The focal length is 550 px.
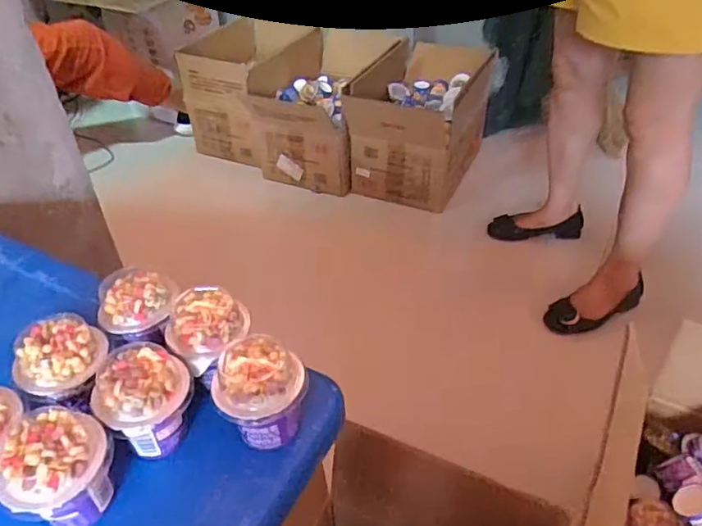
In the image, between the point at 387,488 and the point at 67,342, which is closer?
the point at 67,342

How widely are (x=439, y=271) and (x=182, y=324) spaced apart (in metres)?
1.246

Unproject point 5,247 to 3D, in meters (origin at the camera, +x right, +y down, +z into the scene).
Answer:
(-0.402, -0.018, 0.645)

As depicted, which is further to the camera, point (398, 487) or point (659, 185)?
point (659, 185)

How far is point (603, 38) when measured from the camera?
2.826 feet

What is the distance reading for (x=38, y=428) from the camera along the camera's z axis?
36.8 centimetres

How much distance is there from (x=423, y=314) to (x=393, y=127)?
57.6cm

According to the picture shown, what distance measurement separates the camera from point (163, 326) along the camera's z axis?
0.460 metres

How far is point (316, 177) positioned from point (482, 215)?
47.9 centimetres

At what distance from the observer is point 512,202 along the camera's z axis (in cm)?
145.2

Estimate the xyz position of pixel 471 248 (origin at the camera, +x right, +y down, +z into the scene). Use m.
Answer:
(0.340, -0.040, 1.558)

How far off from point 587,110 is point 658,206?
0.271m

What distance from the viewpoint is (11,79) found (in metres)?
0.734

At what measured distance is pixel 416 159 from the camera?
1.398 metres

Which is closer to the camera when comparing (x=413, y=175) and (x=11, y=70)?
(x=11, y=70)

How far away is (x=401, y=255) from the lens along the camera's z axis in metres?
1.693

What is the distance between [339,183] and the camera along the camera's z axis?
1564 millimetres

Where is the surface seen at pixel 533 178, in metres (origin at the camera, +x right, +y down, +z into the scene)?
(0.461, -0.214, 1.401)

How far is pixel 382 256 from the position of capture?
1724 mm

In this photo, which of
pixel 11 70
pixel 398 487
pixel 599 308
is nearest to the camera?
pixel 398 487

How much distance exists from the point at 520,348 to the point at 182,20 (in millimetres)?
1459

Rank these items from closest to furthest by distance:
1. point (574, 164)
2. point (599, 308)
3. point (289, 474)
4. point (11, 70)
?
point (289, 474), point (11, 70), point (599, 308), point (574, 164)

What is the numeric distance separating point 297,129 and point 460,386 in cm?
85.1
